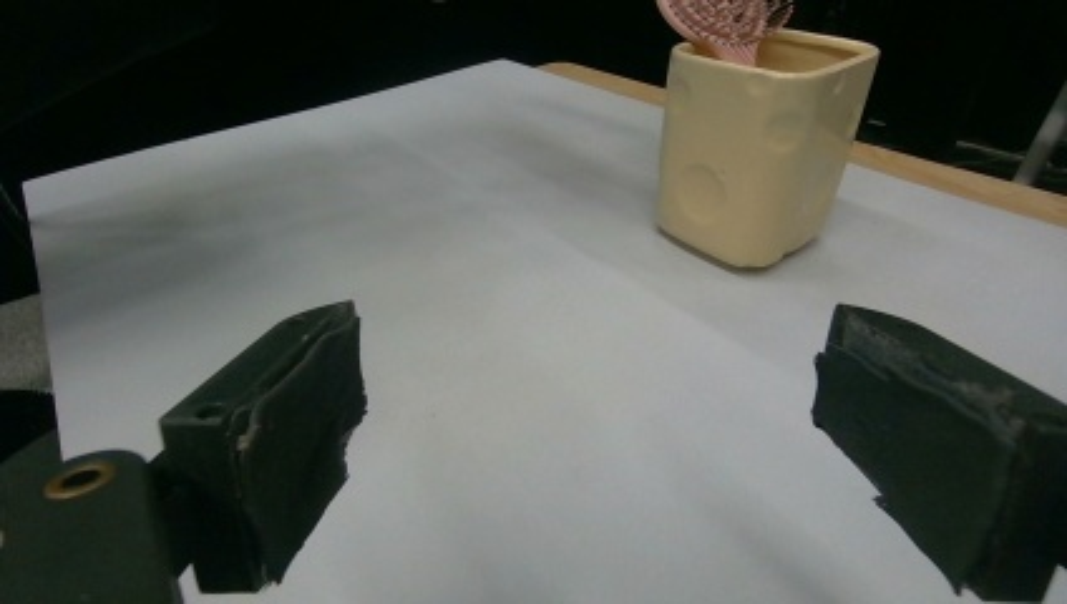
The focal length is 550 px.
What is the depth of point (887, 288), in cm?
29.0
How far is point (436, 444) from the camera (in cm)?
22.6
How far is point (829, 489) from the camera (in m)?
0.200
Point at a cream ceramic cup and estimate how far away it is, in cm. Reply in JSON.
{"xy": [761, 122], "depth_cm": 25.3}
